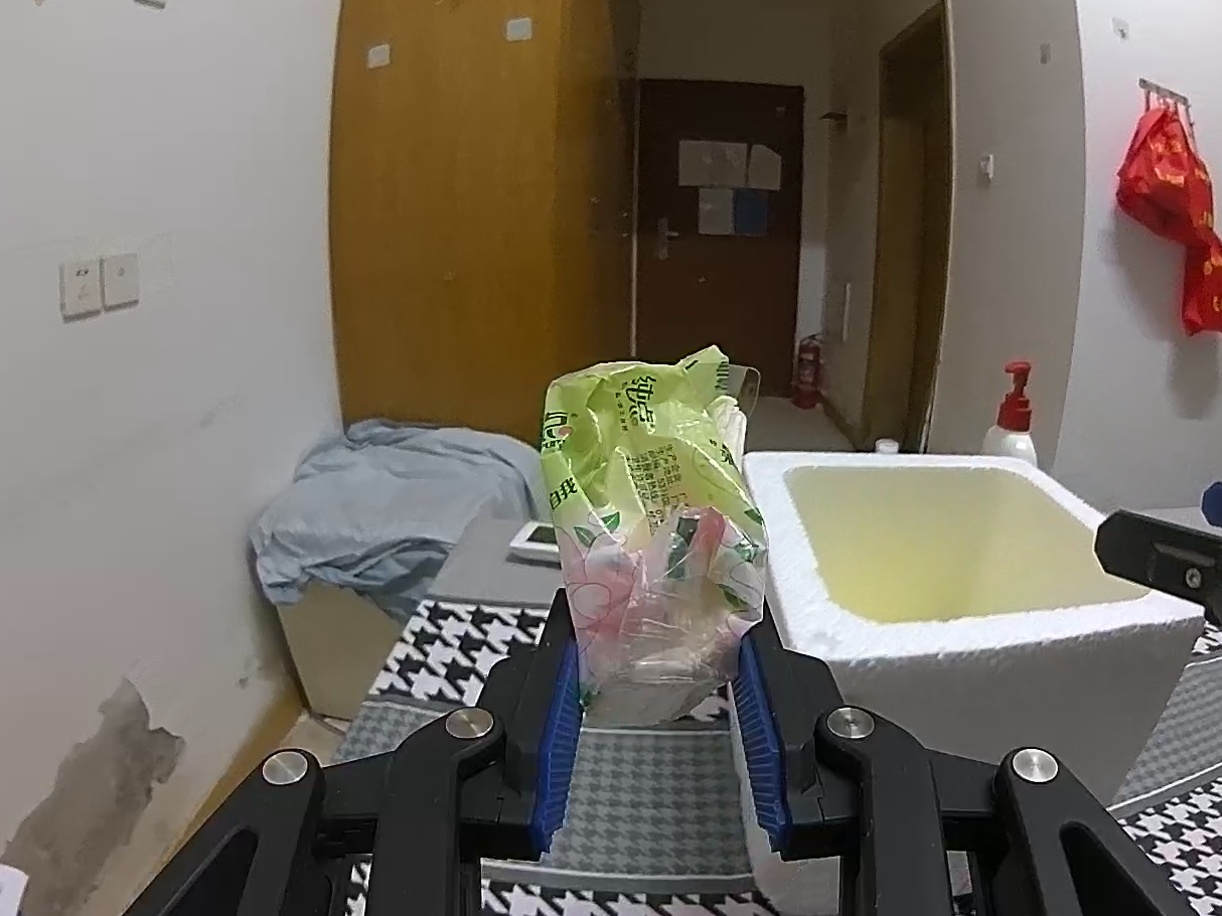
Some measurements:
Before I pick it up, is the crinkled green plastic packet wider than 0.027 m? Write 1 for yes and 0 for no. 1
What's the camera's distance to the crinkled green plastic packet? Roughly is fine. It's 0.11 m away.
Camera distance of the white foam box @ (951, 591)? Roughly is fine. I'd say 0.33 m.
